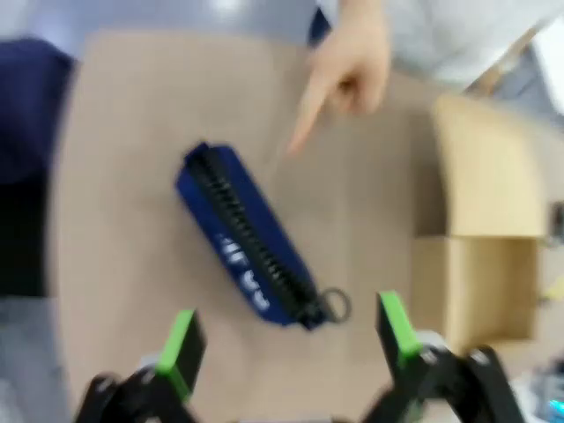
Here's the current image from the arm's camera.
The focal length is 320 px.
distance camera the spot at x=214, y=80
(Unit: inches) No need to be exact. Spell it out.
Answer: seventeen inches
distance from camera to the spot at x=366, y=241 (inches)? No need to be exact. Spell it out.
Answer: eighteen inches
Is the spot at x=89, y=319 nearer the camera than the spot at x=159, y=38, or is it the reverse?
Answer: the spot at x=89, y=319
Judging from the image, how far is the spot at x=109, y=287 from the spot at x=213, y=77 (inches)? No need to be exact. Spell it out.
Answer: twelve inches
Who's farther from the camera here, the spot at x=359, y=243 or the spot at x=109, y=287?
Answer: the spot at x=359, y=243
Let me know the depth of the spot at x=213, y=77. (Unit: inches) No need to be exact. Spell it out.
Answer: seventeen inches
